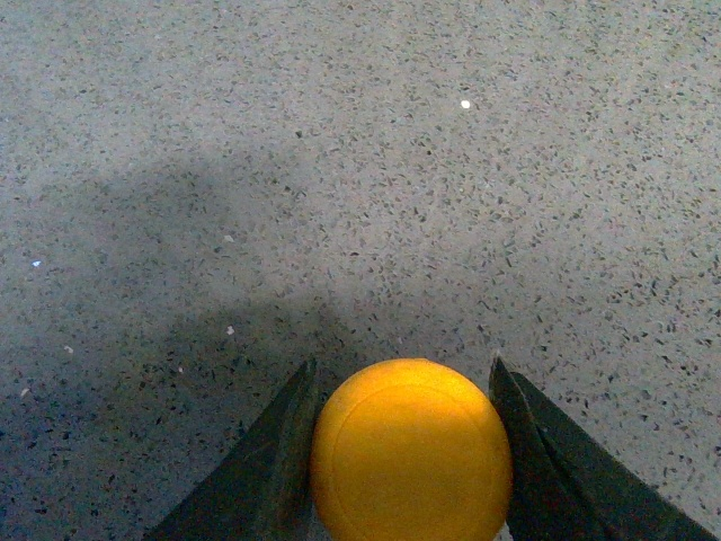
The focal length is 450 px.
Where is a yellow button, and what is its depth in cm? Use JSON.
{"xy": [411, 453], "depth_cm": 8.0}
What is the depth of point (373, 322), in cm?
15.9
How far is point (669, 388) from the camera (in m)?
0.14
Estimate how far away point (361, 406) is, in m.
0.08
